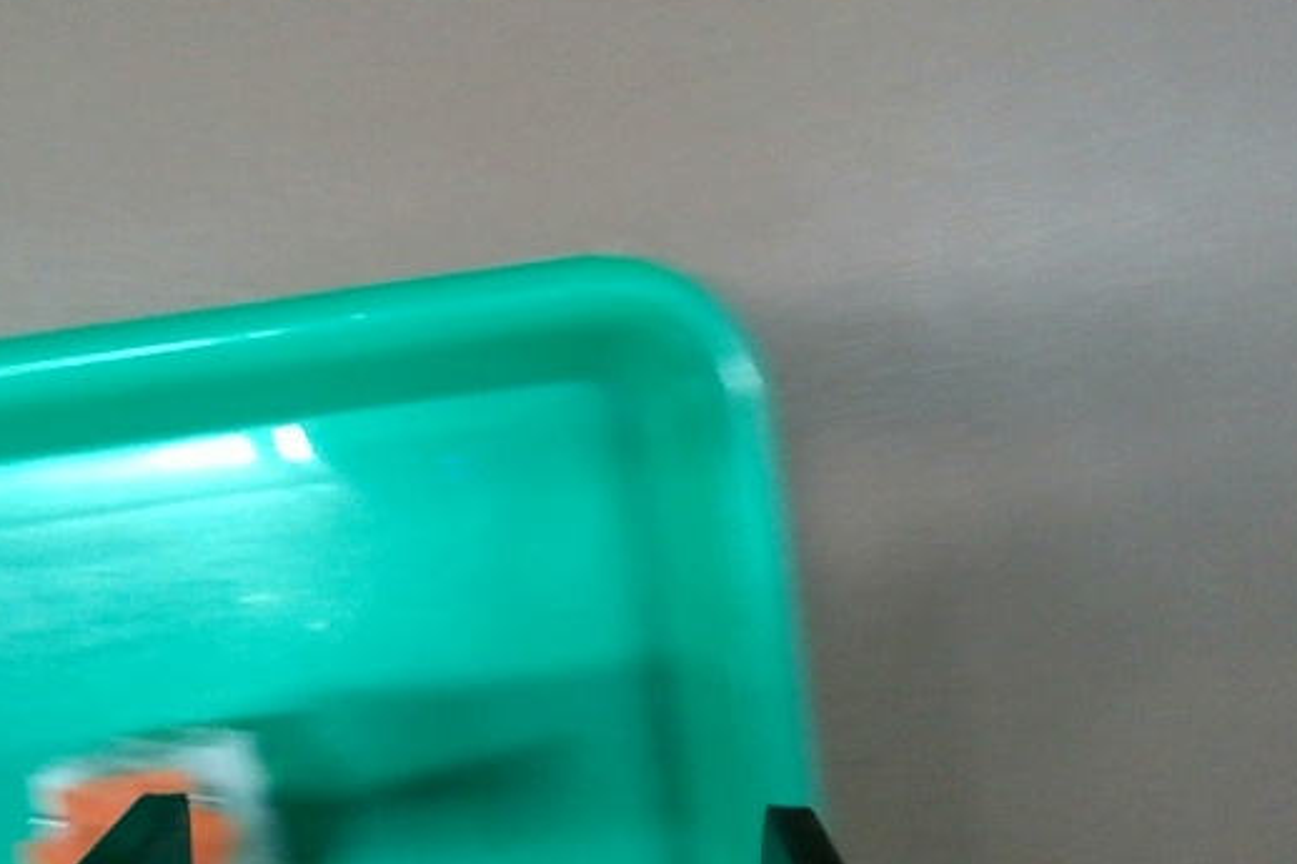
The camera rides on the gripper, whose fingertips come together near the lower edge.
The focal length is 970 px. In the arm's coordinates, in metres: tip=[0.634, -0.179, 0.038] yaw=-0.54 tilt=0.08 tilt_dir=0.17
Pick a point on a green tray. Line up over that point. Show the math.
Green tray: at (234, 361)
Going straight down, the gripper lands at: (478, 783)
Error right in the picture ≈ -0.042 m
Error up in the picture ≈ 0.086 m
Picture right, in the arm's axes = (cos(yaw), sin(yaw)) = (cos(-0.54), sin(-0.54)) = (0.858, -0.514)
Picture up, in the arm's axes = (-sin(yaw), cos(yaw)) = (0.514, 0.858)
Move = error right × picture right + error up × picture up = -0.042 × (0.858, -0.514) + 0.086 × (0.514, 0.858) = (0.008, 0.095) m
Target = tip + move = (0.634, -0.179) + (0.008, 0.095) = (0.642, -0.084) m
Length of the move = √(0.008² + 0.095²) = 0.095 m
Lined up already (within 0.02 m)? 0.095 ≥ 0.02, so no
